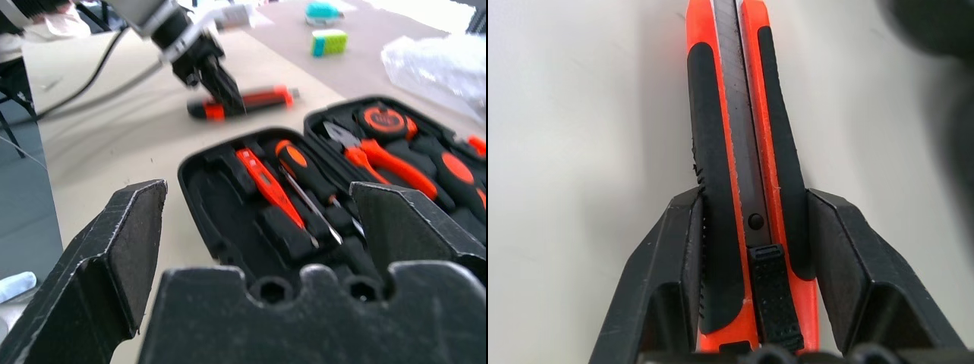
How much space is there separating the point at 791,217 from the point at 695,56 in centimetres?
5.8

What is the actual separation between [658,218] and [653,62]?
0.056 metres

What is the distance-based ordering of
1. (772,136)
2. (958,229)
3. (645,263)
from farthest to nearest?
1. (958,229)
2. (772,136)
3. (645,263)

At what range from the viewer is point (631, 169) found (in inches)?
3.91

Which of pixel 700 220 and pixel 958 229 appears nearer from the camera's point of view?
pixel 700 220

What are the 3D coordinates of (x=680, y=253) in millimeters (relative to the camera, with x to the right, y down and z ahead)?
(-10, 14, 63)

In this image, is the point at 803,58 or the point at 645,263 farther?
the point at 803,58

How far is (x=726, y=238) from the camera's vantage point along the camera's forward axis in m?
0.082

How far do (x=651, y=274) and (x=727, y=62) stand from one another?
0.070 metres

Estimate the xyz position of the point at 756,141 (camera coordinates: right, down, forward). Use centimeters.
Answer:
(0.8, -1.4, 9.5)

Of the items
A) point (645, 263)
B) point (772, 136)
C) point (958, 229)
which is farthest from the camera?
point (958, 229)

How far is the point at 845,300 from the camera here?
0.066m

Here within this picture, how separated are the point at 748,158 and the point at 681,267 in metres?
0.044

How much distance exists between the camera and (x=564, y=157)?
97mm

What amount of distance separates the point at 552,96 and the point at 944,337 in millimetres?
122

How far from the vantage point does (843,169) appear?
11.1 centimetres

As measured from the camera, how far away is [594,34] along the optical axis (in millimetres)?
106

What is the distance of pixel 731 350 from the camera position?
7.6 centimetres

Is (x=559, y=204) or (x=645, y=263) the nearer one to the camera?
(x=645, y=263)

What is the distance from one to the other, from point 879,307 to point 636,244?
0.069 metres

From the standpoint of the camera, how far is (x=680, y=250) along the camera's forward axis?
64 millimetres

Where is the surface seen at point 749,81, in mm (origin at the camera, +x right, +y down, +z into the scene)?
(6, -33, 95)

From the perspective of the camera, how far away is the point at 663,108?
105 mm
